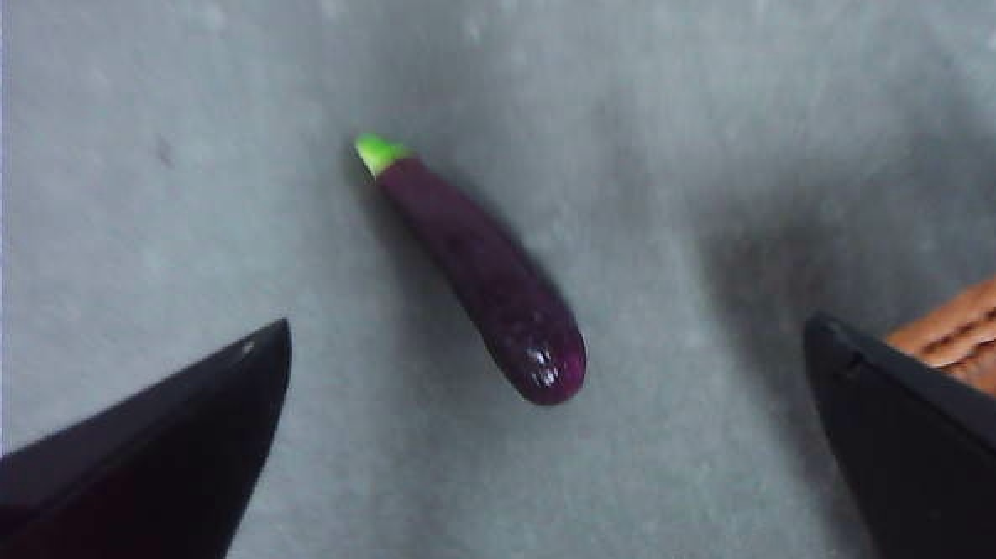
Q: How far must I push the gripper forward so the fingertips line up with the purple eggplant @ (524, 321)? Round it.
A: Around 20 centimetres to go.
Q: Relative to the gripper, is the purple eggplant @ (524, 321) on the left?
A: yes
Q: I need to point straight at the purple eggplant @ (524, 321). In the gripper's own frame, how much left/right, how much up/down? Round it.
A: It's 1 centimetre to the left and 11 centimetres down.
